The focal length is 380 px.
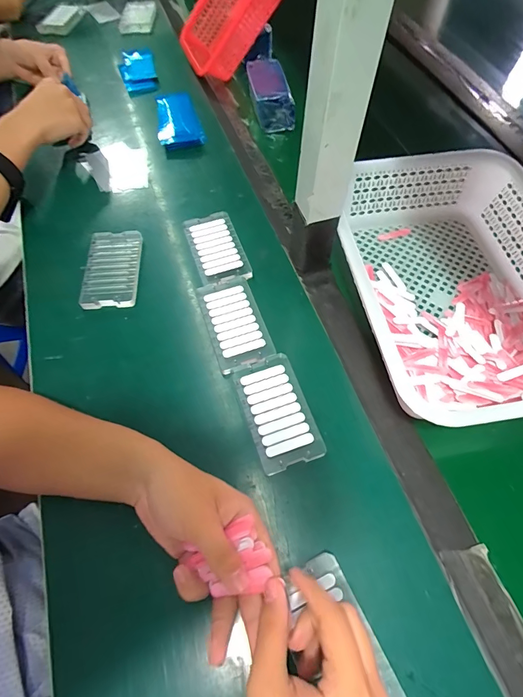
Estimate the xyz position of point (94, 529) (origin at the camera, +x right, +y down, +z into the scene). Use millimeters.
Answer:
(-159, 172, 360)

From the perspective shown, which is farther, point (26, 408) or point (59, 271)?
point (59, 271)

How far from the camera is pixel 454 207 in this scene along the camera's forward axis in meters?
0.562

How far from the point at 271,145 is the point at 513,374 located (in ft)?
1.819

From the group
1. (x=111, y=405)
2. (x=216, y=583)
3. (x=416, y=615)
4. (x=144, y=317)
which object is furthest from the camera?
(x=144, y=317)

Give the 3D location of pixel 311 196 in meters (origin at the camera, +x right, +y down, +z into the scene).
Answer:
(0.052, -0.159, 0.395)

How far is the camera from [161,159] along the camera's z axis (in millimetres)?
617

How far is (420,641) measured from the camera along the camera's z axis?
31.7 cm

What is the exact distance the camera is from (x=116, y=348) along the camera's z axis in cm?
45.1

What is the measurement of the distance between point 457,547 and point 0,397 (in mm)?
454

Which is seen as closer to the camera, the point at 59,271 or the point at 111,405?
the point at 111,405

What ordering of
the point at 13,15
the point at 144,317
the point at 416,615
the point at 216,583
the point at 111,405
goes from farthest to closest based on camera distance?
the point at 13,15 > the point at 144,317 > the point at 111,405 > the point at 416,615 > the point at 216,583

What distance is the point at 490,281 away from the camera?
499mm

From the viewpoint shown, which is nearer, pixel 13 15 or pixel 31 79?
pixel 31 79

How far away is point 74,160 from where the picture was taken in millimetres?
634

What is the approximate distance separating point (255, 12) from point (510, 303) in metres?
0.645

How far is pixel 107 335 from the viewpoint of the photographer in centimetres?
46.4

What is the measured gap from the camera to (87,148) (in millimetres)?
639

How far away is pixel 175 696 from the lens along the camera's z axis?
0.313m

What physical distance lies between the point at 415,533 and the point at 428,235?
1.323ft

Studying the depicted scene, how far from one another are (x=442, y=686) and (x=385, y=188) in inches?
21.54

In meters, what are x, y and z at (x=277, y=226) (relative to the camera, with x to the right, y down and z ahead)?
(0.023, -0.177, 0.546)

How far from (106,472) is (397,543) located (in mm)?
274
